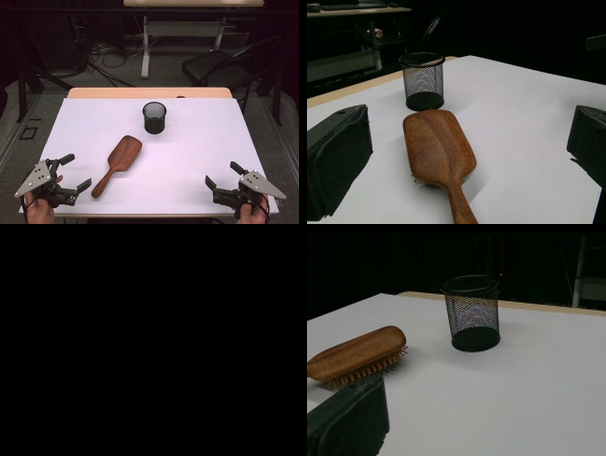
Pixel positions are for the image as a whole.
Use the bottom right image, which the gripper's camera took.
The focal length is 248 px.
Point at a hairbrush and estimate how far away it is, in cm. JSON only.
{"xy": [338, 362], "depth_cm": 31.5}
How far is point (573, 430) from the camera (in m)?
0.243
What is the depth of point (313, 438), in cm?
5.3
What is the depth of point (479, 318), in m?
0.363
